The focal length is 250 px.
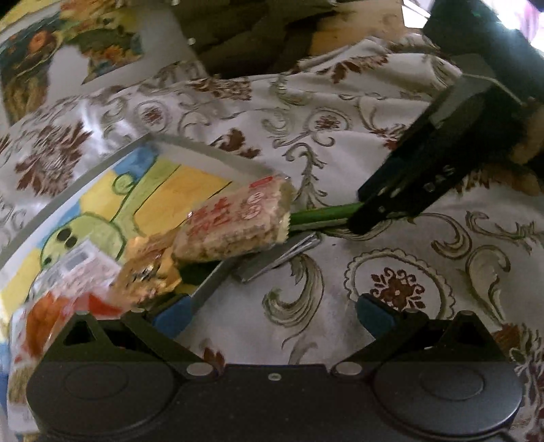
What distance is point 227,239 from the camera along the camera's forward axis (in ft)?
0.587

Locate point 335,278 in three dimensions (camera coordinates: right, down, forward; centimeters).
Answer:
(4.5, 3.3, 18.5)

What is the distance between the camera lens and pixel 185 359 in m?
0.063

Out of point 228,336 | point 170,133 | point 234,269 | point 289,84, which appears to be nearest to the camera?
point 228,336

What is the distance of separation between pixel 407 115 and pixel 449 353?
1.108 ft

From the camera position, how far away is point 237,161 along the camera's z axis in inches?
11.23

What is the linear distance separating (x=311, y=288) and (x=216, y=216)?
94mm

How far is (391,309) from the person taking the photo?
10.4 centimetres

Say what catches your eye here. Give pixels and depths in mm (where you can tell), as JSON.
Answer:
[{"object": "patterned cloth", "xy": [340, 143], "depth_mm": 294}, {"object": "grey tray", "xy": [91, 174], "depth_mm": 286}, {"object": "clear-wrapped biscuit pack", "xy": [238, 224]}, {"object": "green candy stick", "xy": [323, 214], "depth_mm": 234}]

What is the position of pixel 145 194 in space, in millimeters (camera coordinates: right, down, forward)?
(-165, -51, 293)

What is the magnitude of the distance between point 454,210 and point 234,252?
8.07 inches

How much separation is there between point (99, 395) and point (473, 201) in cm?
29.8

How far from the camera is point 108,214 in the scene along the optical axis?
0.270 meters

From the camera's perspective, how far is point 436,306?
0.475 feet

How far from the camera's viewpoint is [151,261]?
20.2 cm

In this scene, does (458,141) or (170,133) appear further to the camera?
(170,133)

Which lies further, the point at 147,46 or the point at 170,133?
the point at 147,46

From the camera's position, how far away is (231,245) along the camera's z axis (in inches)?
7.05
